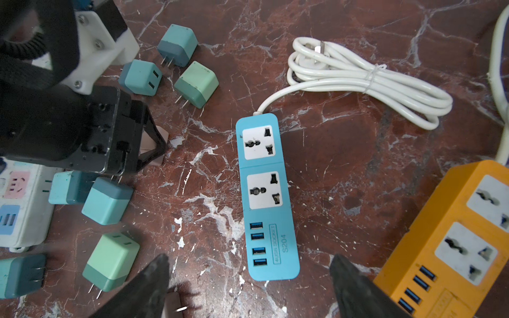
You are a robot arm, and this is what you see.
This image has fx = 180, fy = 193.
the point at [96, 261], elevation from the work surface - 2.6 cm
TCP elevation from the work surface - 11.7 cm
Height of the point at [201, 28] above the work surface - 0.0 cm
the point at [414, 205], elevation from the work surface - 0.0 cm
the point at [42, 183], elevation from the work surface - 2.3 cm
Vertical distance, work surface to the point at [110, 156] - 10.4 cm
